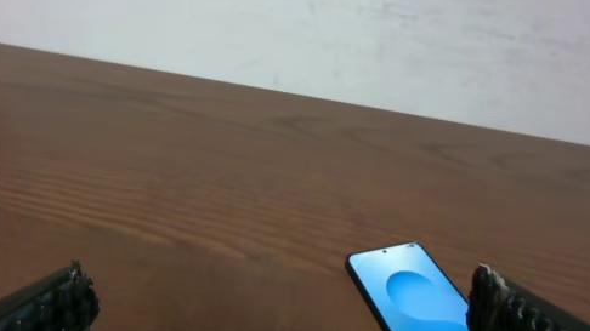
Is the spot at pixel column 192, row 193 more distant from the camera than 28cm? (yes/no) yes
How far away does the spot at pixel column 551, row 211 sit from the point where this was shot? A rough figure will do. Roughly 45cm.
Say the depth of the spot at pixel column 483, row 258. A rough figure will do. About 37cm from the camera.
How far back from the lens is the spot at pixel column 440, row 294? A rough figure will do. Somewhere near 31cm.
